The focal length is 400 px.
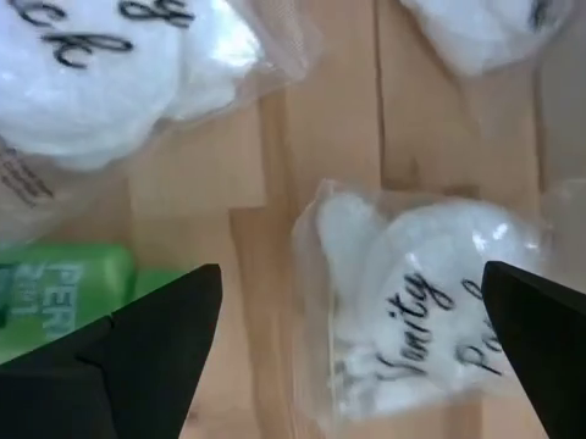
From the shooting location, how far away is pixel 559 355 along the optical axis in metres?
0.075

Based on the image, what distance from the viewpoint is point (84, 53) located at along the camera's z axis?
0.102 m

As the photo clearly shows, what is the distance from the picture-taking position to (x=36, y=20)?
9.8 cm

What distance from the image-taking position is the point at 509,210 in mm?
159

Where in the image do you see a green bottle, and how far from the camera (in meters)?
(21, 299), 0.107 meters

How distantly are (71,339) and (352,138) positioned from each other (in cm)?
10.7

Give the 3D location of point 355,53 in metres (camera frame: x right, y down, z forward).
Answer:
(0.022, -0.059, 0.139)

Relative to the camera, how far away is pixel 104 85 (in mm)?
105

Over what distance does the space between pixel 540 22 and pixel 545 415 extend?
0.146 m

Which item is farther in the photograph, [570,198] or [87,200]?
[570,198]

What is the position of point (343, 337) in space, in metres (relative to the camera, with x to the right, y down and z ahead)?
(0.019, 0.043, 0.146)

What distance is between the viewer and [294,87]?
137 mm

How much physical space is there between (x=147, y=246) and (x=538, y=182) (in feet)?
0.511

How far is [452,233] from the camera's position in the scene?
5.55 inches

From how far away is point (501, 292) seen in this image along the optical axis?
9.5 cm

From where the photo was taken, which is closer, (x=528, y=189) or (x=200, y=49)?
(x=200, y=49)

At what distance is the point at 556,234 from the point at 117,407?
0.577 ft

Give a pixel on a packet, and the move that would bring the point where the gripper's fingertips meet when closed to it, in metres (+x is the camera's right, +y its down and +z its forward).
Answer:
(424, 293), offset (0.028, 0.009, 0.033)

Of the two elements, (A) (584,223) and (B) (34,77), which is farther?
(A) (584,223)
